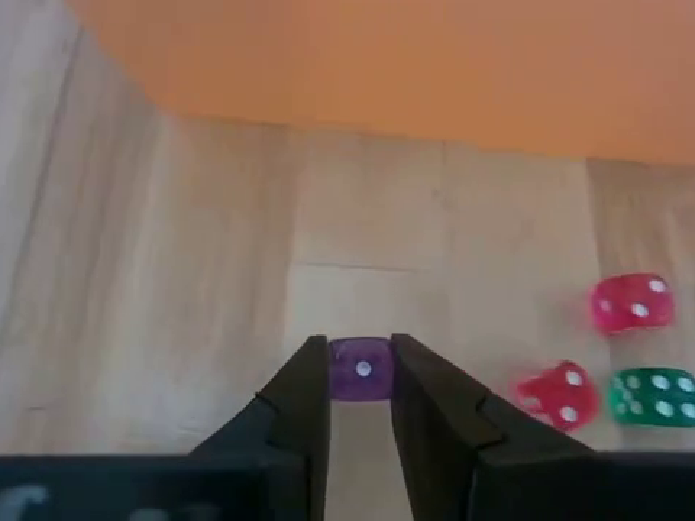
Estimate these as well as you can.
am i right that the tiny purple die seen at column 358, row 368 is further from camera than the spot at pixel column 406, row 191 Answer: no
